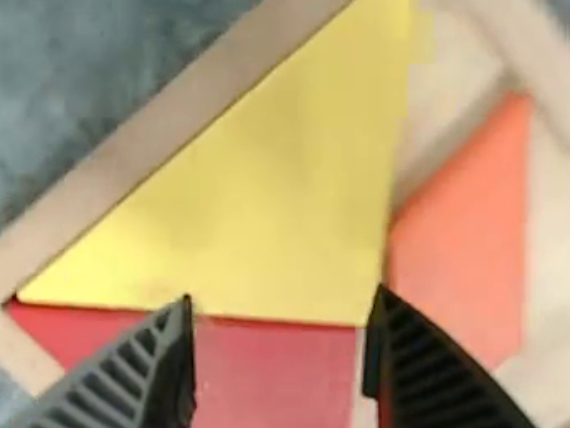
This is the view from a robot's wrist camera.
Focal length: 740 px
depth reading for point (319, 243): 14 cm
point (258, 152) distance from viewpoint: 13 cm
camera distance point (339, 276) minus point (498, 399): 4 cm
